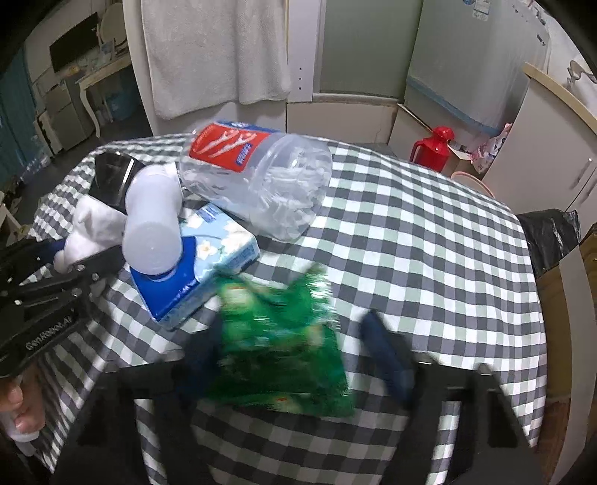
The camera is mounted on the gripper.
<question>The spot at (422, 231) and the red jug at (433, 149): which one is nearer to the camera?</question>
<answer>The spot at (422, 231)</answer>
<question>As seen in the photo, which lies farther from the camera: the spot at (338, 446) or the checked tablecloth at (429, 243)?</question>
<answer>The checked tablecloth at (429, 243)</answer>
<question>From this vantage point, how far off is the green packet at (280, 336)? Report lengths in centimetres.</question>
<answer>Approximately 9.0 cm</answer>
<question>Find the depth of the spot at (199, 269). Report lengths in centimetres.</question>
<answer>Approximately 11.3 cm</answer>
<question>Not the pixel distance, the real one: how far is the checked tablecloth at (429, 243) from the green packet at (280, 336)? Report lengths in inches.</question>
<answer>Approximately 4.8 in</answer>
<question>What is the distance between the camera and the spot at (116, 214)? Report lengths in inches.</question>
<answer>Approximately 4.9 in</answer>
